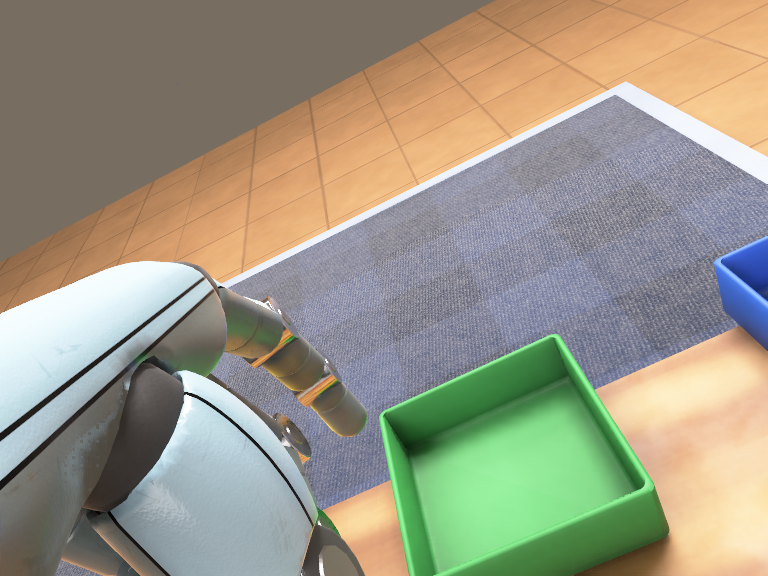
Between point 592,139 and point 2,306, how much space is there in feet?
10.965

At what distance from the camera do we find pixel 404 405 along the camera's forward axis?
32.5 cm

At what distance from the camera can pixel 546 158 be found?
7.158 ft

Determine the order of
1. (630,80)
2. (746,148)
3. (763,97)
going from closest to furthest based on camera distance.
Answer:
1. (746,148)
2. (763,97)
3. (630,80)

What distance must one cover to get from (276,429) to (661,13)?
307.7cm

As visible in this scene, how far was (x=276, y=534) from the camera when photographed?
0.106 m

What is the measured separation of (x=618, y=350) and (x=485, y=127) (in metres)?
1.479

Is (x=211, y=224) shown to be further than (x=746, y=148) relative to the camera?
Yes

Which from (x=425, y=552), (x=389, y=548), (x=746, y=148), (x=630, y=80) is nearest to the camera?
(x=425, y=552)

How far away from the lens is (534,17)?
11.288 ft

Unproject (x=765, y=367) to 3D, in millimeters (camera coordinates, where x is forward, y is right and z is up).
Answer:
(288, 173, -36)

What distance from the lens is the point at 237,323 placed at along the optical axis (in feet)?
0.556

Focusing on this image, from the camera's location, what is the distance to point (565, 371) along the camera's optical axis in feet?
1.076

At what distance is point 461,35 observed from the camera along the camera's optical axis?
3.779 m

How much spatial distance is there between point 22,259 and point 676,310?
4218 mm

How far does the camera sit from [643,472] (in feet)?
0.786

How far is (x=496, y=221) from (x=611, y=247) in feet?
1.417

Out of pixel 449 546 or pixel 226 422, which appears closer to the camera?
pixel 226 422

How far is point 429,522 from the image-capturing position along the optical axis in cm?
30.0

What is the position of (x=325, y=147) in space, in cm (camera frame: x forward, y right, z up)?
(332.2, -30.5, 73.3)

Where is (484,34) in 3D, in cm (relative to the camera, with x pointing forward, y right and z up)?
(359.9, 56.8, 143.3)

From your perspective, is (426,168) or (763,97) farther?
(426,168)

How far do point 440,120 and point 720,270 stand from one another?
2720 millimetres
